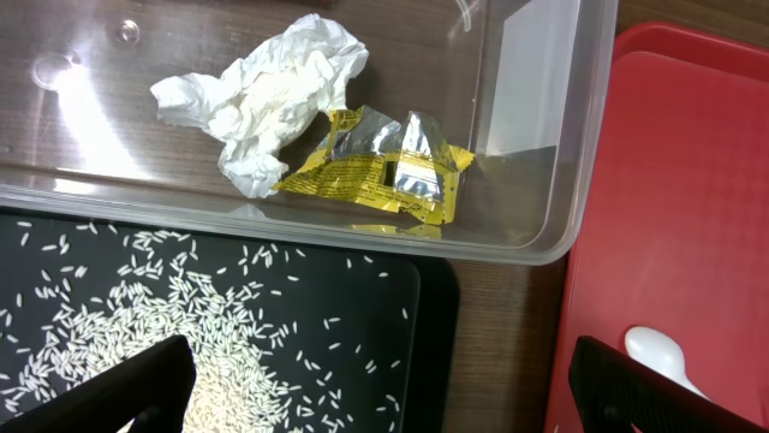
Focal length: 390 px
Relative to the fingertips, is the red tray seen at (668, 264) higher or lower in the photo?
In the photo, the red tray seen at (668, 264) appears higher than the fingertips.
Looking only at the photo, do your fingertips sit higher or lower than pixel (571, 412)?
The fingertips are higher in the photo.
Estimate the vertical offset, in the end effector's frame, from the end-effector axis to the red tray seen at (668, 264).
You'd move 80 mm down.
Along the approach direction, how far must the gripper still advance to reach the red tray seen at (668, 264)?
That'd be 165 mm.
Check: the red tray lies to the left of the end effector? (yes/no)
No
